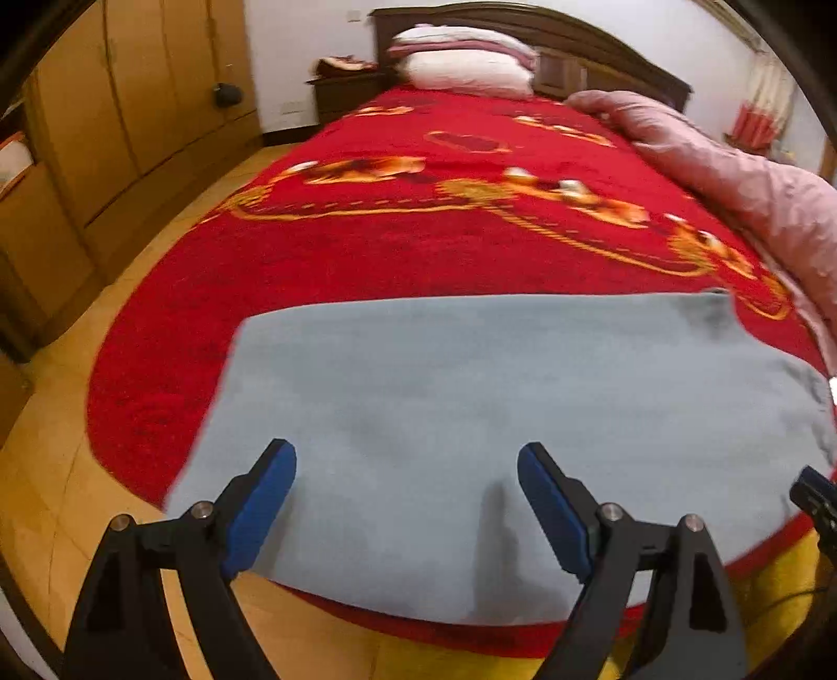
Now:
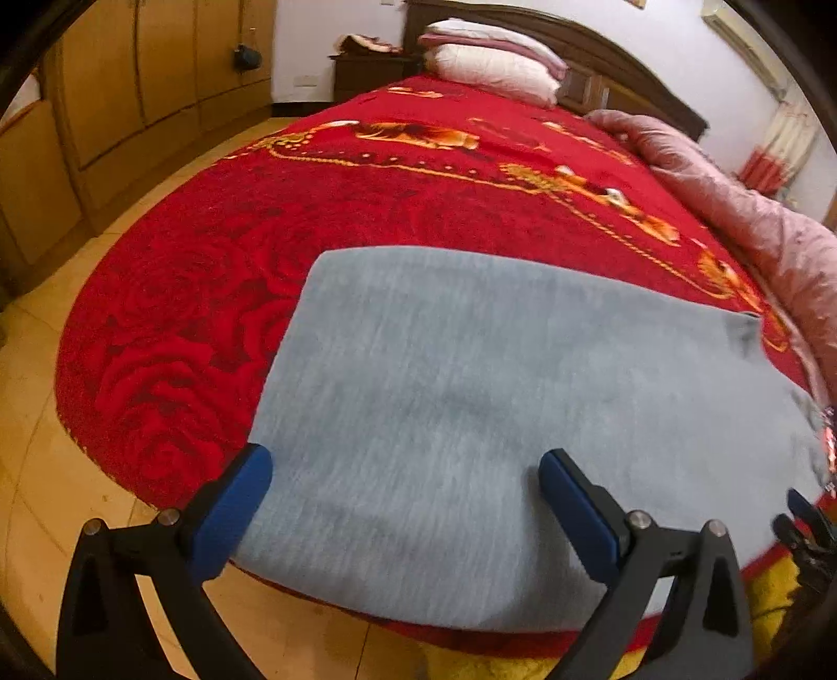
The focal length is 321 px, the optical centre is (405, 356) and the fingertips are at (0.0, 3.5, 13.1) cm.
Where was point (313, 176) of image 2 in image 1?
[264, 235]
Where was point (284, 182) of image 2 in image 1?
[240, 246]
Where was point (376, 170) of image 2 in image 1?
[313, 221]
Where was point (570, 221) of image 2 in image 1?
[502, 231]
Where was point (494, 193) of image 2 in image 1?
[421, 220]
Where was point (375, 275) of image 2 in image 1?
[282, 335]
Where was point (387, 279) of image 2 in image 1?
[294, 337]
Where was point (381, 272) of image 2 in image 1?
[289, 332]
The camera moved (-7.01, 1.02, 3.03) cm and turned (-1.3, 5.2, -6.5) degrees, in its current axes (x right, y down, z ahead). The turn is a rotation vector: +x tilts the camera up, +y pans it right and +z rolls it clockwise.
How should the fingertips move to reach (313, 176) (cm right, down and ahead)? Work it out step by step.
Same point in image 1: (264, 235)
Lens distortion: too large to triangulate
Estimated depth ≈ 22.0 cm
Right of the camera ≈ -7.3 cm
Down from the camera ≈ -14.4 cm
Offset = (right, down, depth) - fingertips = (-7.3, -14.4, 22.0) - (0.0, 3.5, 13.1) = (-7.3, -17.9, 8.9) cm
Between the fingers? no
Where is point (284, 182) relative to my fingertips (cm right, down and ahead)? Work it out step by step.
Same point in image 1: (240, 246)
Lens distortion: too large to triangulate
Estimated depth ≈ 21.1 cm
Right of the camera ≈ -9.4 cm
Down from the camera ≈ -13.6 cm
Offset = (right, down, depth) - fingertips = (-9.4, -13.6, 21.1) - (0.0, 3.5, 13.1) = (-9.4, -17.1, 8.0) cm
Between the fingers? no
